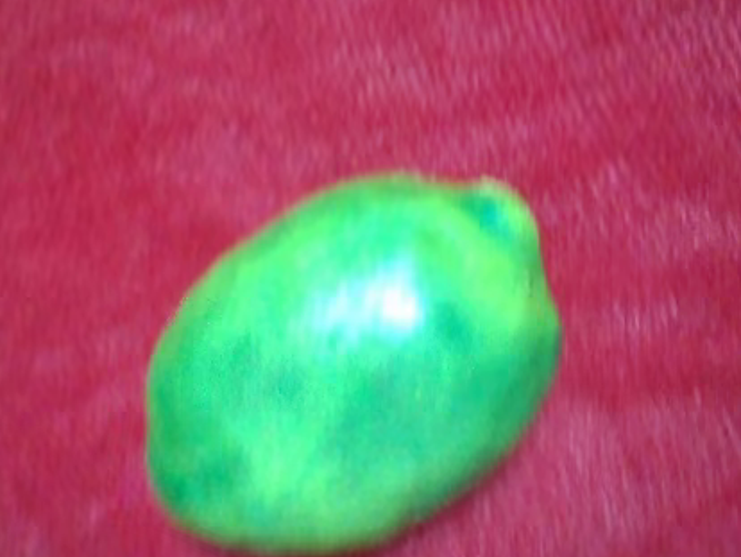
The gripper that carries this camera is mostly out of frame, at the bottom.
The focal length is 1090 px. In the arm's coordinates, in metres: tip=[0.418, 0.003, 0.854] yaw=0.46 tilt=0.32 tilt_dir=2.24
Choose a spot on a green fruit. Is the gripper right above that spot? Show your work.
Green fruit: at (362, 357)
Where the gripper would land: (368, 421)
Error right in the picture ≈ -0.001 m
Error up in the picture ≈ 0.012 m
Picture right, in the arm's axes = (cos(yaw), sin(yaw)) = (cos(0.46), sin(0.46)) = (0.896, 0.444)
Picture up, in the arm's axes = (-sin(yaw), cos(yaw)) = (-0.444, 0.896)
Move = error right * picture right + error up * picture up = -0.001 * (0.896, 0.444) + 0.012 * (-0.444, 0.896) = (-0.006, 0.010) m
Target = tip + move = (0.418, 0.003) + (-0.006, 0.010) = (0.412, 0.013) m
Length of the move = sqrt((-0.006)^2 + 0.010^2) = 0.012 m
Lined up (within 0.02 m)? 0.012 < 0.02, so yes
